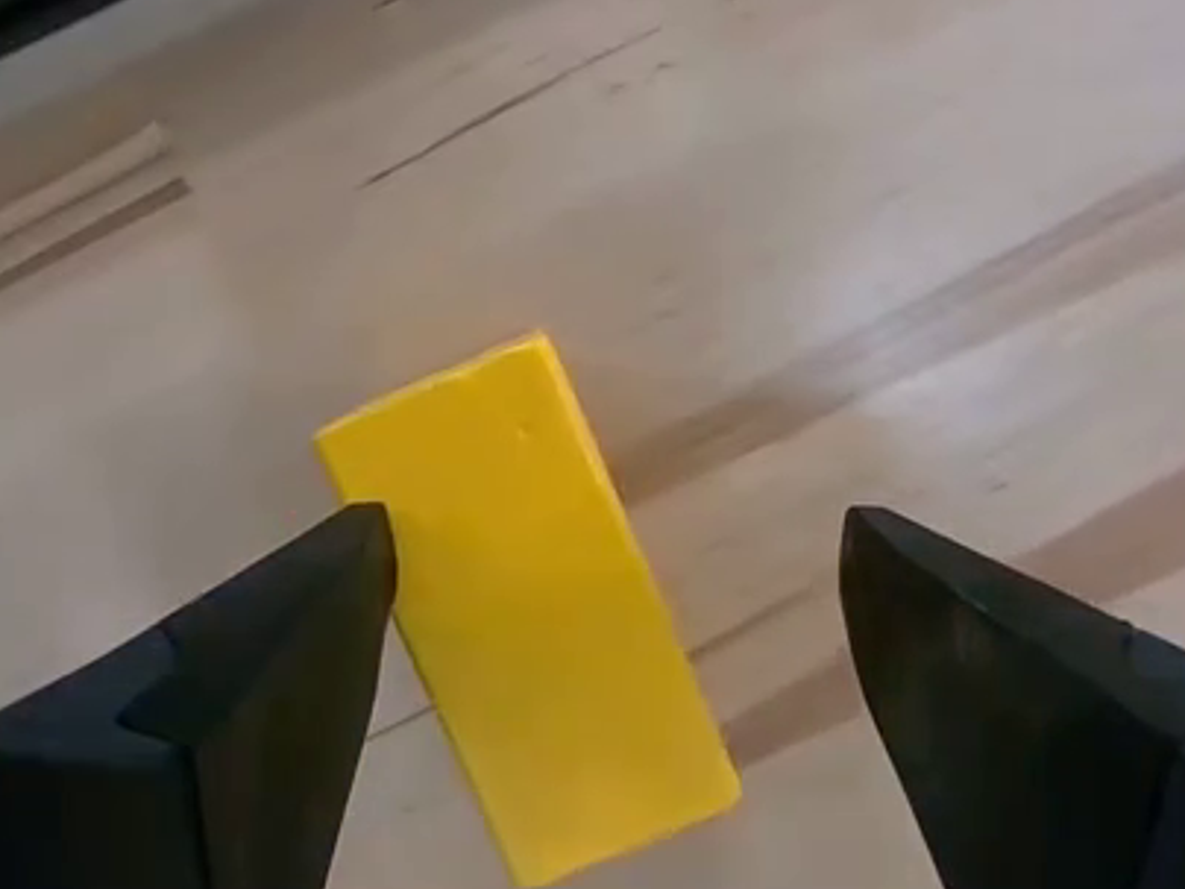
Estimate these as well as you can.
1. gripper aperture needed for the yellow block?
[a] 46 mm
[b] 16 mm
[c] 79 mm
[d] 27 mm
[d]
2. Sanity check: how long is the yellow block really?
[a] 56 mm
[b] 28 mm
[a]
